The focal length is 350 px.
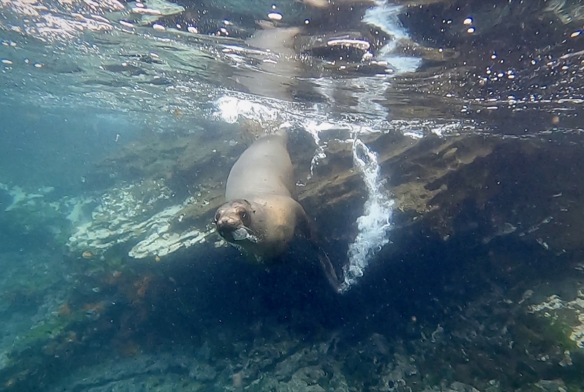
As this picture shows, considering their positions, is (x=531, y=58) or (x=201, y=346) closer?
(x=531, y=58)

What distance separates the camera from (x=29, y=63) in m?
15.0

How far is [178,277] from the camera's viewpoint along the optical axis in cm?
902

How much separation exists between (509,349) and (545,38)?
5945 mm

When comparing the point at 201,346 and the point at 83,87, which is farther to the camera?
the point at 83,87

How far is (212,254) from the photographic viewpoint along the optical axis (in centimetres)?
869

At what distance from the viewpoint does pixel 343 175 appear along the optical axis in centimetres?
931

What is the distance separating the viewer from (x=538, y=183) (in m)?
10.0

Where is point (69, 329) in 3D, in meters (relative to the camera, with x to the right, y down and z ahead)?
(-5.86, 3.51, 9.30)

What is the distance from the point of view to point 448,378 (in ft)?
23.4

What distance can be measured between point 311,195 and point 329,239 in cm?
129

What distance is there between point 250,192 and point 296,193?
6.25ft

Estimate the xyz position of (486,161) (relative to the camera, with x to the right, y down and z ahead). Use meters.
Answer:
(5.29, -0.94, 9.62)

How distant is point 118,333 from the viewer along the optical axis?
365 inches

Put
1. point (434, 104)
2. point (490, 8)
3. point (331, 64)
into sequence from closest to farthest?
point (490, 8), point (331, 64), point (434, 104)

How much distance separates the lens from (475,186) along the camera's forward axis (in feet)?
31.1

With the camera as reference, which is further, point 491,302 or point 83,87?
point 83,87

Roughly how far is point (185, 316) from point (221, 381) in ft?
6.18

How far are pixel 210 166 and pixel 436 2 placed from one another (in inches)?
320

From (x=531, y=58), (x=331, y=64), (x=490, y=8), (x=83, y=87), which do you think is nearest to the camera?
(x=490, y=8)

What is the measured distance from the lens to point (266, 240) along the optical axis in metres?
5.32

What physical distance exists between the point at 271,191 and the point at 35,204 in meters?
19.1

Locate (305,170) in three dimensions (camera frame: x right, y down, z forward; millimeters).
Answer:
(380, -722, 10086)
